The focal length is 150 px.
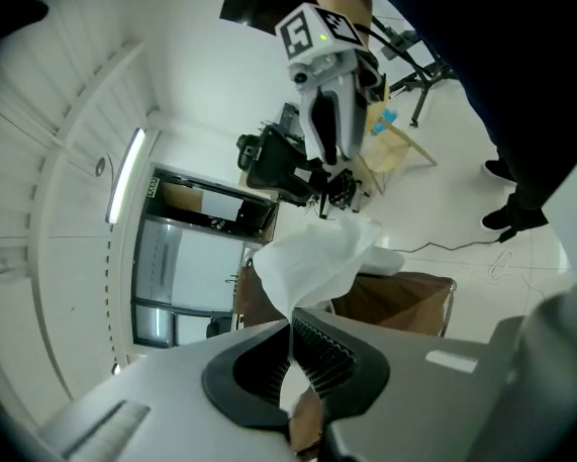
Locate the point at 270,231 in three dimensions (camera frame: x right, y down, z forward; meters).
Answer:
(-0.401, -0.002, 3.343)

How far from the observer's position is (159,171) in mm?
2269

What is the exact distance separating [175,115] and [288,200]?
2.525m

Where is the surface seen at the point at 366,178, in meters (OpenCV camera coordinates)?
(0.772, -0.529, 1.385)

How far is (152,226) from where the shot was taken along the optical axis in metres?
2.268

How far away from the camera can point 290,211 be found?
2733mm

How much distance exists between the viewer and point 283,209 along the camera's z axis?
3.034m

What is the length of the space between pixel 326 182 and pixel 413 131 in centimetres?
95.5

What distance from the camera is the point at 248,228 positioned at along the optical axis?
3.221 m

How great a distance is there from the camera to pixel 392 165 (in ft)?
2.827

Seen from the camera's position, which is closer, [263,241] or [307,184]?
[307,184]

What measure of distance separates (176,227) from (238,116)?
2.196 meters

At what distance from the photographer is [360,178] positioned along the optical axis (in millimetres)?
1462

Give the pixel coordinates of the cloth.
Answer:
(317, 258)

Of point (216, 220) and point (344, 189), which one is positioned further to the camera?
point (216, 220)

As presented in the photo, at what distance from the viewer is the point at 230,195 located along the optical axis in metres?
2.956

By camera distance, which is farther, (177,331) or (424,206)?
(177,331)

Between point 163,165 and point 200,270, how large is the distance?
2.051 meters
